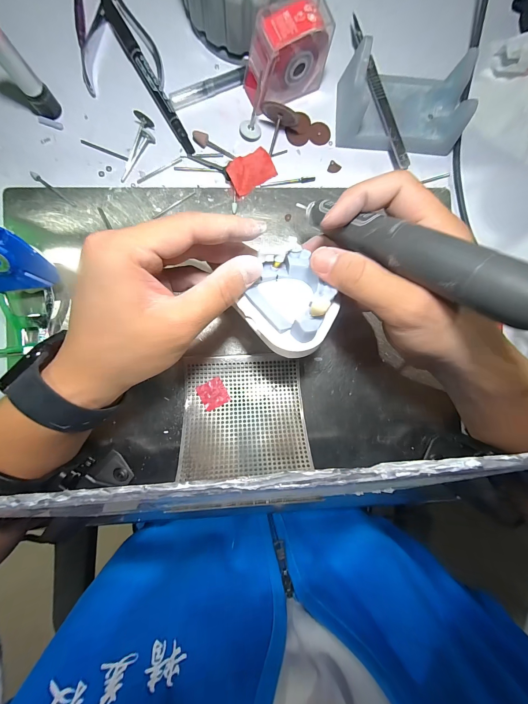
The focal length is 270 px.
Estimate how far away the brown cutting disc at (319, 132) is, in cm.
24.7
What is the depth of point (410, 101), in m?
0.21
